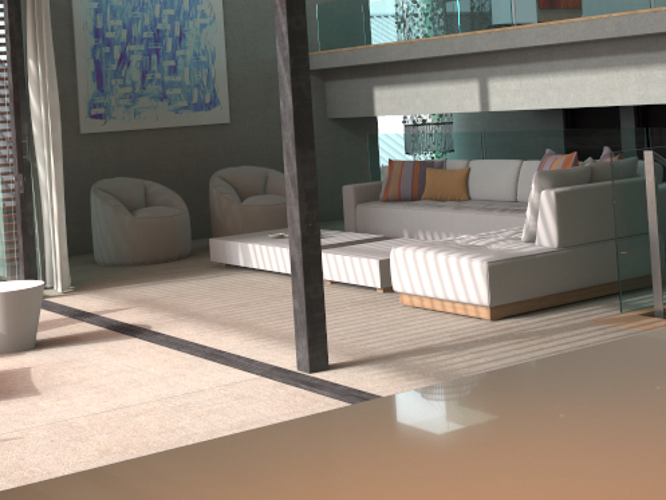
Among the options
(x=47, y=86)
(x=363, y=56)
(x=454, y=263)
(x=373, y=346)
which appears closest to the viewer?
(x=373, y=346)

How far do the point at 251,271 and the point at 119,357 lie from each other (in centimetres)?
314

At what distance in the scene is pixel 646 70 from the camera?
968 cm

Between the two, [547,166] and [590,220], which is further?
[547,166]

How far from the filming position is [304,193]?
6167 millimetres

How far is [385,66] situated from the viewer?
1272 centimetres

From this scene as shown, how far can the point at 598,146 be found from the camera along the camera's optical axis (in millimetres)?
10949

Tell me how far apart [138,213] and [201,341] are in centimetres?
406

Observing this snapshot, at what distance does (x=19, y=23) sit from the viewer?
9.69 meters

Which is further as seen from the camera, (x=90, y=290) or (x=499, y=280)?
(x=90, y=290)

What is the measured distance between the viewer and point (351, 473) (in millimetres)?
1627

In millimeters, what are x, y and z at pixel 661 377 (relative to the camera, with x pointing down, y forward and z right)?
(211, 2006, 549)

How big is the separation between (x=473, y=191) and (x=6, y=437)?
6.26m

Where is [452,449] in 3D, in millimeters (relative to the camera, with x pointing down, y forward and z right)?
(275, 1699, 167)

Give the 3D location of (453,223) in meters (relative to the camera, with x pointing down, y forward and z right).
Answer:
(-0.23, 10.16, 1.03)

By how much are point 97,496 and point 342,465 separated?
325mm

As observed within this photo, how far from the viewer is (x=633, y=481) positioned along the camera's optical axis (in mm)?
1509

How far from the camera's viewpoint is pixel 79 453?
17.1 ft

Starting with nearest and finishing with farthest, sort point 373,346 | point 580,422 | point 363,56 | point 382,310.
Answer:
point 580,422 < point 373,346 < point 382,310 < point 363,56

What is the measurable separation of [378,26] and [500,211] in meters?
3.65

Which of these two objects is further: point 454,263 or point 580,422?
point 454,263

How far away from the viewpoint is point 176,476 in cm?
168

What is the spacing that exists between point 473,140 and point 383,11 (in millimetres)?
1680
